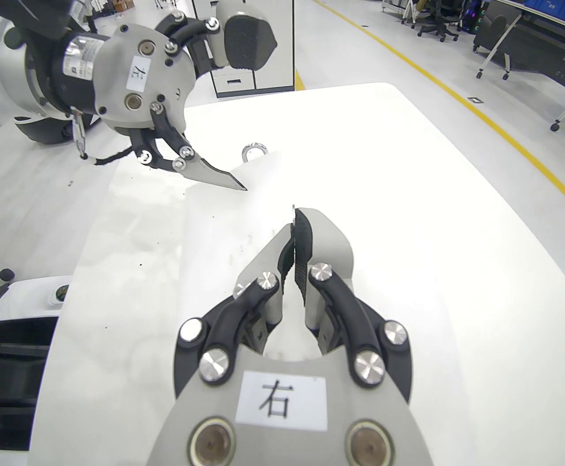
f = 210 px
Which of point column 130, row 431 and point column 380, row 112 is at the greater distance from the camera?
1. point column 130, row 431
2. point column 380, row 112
2.
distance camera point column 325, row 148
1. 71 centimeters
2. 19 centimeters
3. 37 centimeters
3.
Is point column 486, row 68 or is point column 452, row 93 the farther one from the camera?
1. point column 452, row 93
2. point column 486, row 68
2.
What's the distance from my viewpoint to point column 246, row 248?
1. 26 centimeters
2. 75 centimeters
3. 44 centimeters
1.
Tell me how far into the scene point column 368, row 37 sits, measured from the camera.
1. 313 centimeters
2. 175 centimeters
1.
